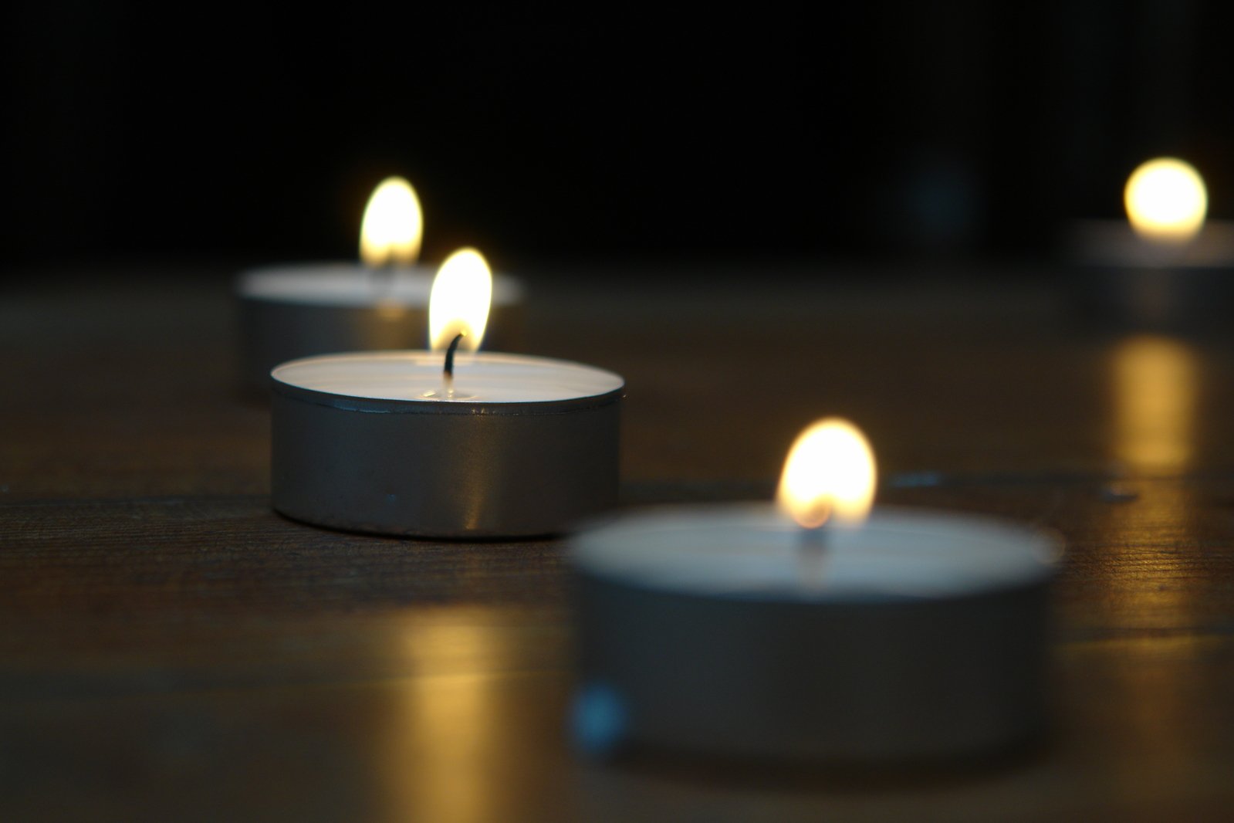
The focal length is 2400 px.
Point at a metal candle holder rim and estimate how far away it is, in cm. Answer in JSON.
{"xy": [829, 596], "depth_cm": 17.7}
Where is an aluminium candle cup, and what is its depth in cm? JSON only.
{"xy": [809, 639], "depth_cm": 17.4}
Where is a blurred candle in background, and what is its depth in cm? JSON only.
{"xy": [356, 296], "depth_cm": 38.6}
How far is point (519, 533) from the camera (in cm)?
25.2
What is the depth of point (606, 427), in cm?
25.8
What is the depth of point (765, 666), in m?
0.175
